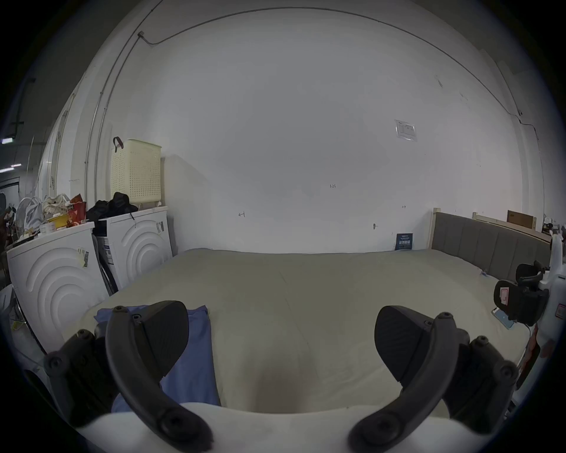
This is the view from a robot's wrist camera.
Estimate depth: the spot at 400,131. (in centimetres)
~98.5 centimetres
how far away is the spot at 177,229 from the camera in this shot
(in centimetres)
~123.2 centimetres
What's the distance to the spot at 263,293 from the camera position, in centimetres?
~64.7 centimetres
